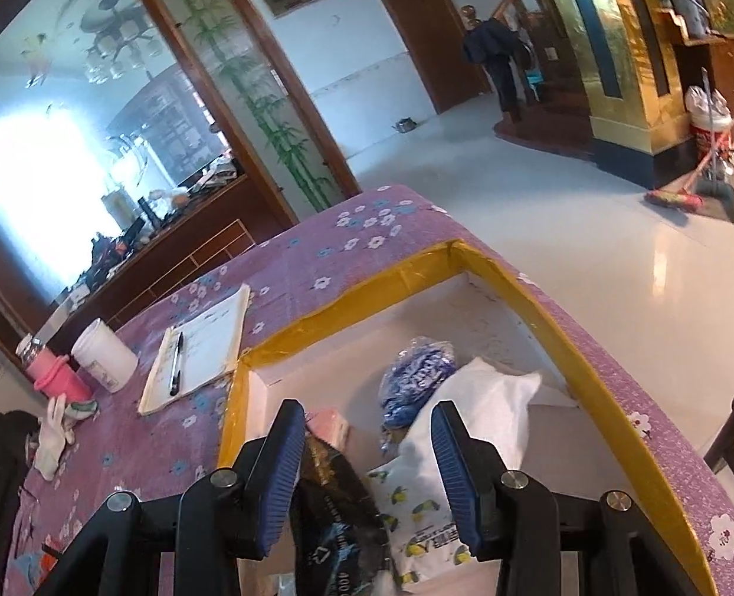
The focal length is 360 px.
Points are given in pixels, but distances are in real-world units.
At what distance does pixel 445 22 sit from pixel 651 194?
3887 mm

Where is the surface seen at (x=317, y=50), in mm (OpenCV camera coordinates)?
(-576, -2959, 3557)

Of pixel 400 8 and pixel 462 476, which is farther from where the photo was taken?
pixel 400 8

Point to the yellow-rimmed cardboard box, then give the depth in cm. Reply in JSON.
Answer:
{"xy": [549, 331], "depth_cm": 18.2}

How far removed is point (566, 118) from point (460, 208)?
1163 millimetres

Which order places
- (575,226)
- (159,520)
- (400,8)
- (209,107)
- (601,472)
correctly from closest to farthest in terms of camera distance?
(159,520)
(601,472)
(209,107)
(575,226)
(400,8)

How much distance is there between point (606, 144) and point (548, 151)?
64.5 cm

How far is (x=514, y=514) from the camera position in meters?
0.062

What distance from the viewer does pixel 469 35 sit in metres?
2.205

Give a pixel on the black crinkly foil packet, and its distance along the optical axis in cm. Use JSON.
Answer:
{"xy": [339, 545], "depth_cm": 12.3}

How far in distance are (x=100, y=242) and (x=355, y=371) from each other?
1.316m

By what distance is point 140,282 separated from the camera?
109.3cm

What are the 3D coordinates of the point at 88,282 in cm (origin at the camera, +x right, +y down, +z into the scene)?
(-106.5, -7.3, 109.0)

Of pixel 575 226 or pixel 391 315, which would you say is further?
pixel 575 226

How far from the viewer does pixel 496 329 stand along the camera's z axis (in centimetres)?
24.9

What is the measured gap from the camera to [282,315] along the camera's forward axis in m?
0.432

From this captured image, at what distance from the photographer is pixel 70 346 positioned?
1.094 m

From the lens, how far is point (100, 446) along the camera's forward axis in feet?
1.306

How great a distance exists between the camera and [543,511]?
60 mm
